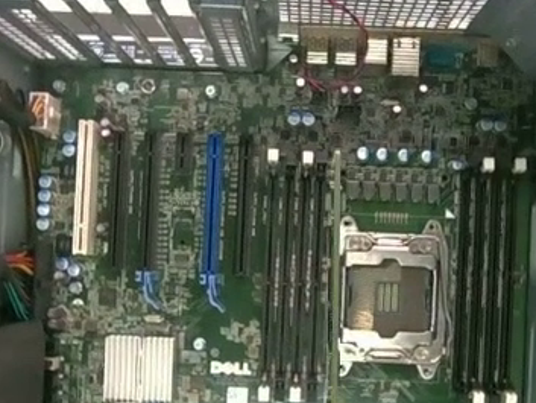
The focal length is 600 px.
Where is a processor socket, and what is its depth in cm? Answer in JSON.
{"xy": [392, 294], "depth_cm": 38.9}
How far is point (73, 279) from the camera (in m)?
0.392
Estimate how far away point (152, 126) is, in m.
0.393
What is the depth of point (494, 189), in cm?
39.0
